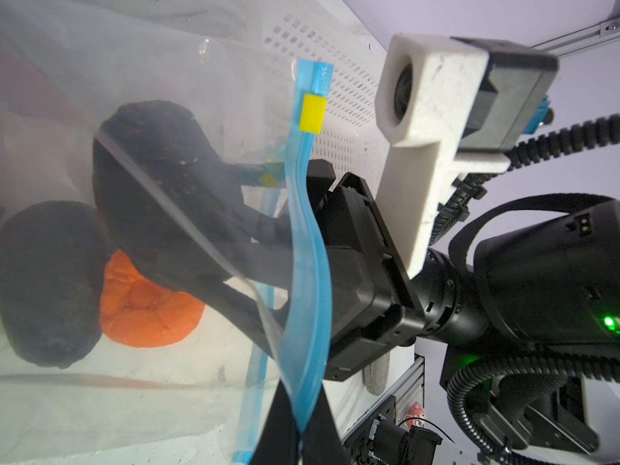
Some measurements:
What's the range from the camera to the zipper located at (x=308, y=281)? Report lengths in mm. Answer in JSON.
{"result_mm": 93}

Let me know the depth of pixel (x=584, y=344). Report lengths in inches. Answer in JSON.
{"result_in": 5.3}

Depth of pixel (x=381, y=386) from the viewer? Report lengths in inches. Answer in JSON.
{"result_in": 20.5}

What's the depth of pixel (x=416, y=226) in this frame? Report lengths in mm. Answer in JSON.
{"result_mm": 112}

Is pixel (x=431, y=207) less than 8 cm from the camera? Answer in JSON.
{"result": false}

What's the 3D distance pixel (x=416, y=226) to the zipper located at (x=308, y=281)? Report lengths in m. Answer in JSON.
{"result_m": 0.053}

